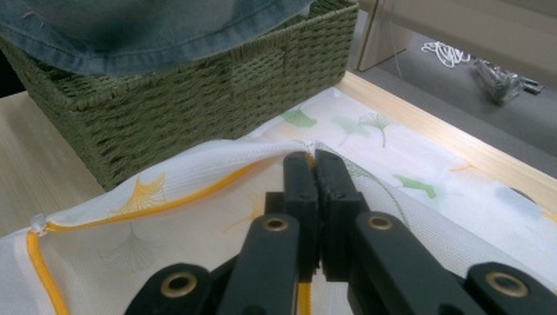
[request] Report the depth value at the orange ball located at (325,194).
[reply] This photo doesn't show any orange ball.
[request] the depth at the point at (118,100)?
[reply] Seen from the camera, the point at (118,100) lies at a depth of 23.6 cm.
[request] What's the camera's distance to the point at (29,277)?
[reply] The depth at the point at (29,277) is 24.3 cm.
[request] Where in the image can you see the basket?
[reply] (198,107)
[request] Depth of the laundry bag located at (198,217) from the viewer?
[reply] The camera's distance to the laundry bag located at (198,217) comes out to 29.3 cm.
